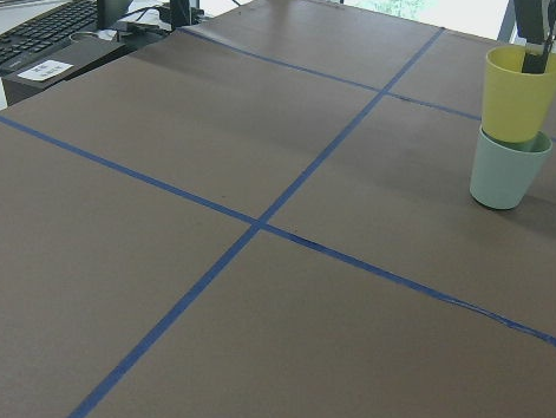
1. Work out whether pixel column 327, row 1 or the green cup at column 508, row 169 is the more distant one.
Farther: pixel column 327, row 1
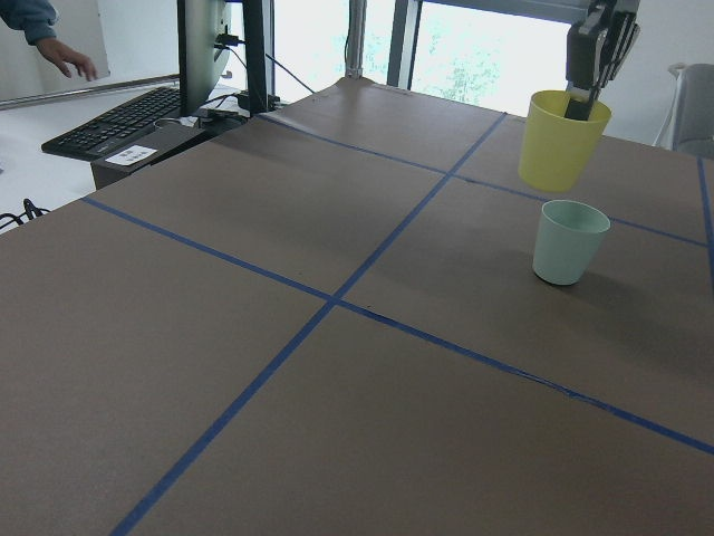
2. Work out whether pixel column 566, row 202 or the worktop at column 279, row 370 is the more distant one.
Farther: pixel column 566, row 202
